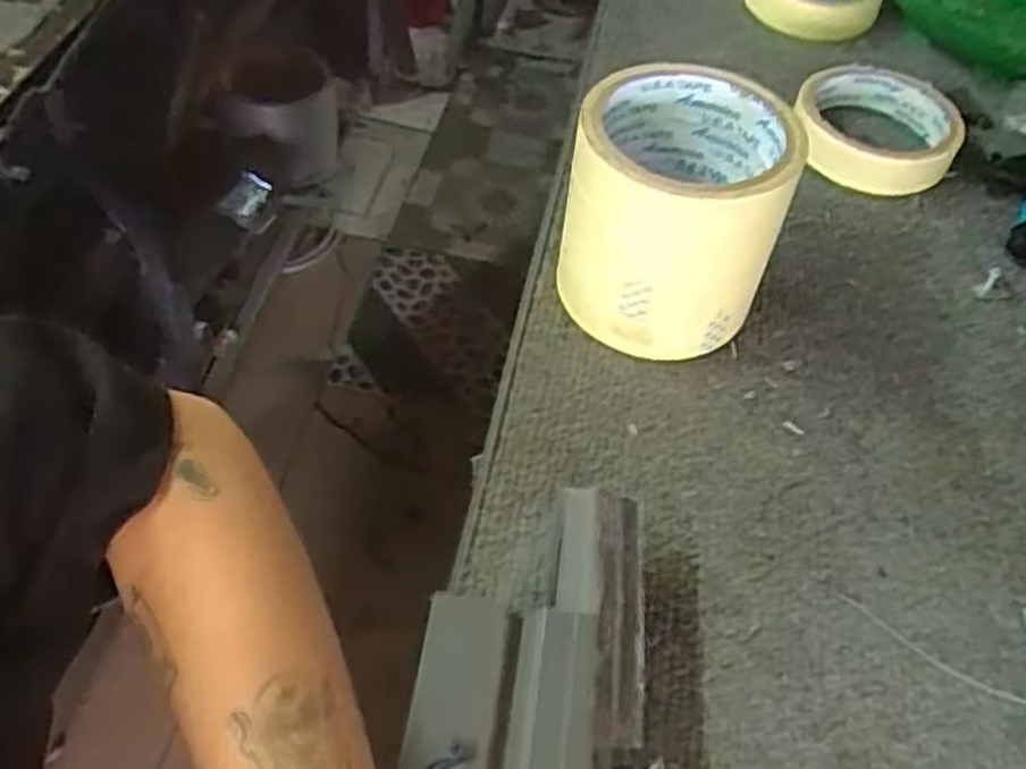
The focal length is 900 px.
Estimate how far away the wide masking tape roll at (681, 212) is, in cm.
39.8
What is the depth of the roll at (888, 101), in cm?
51.6
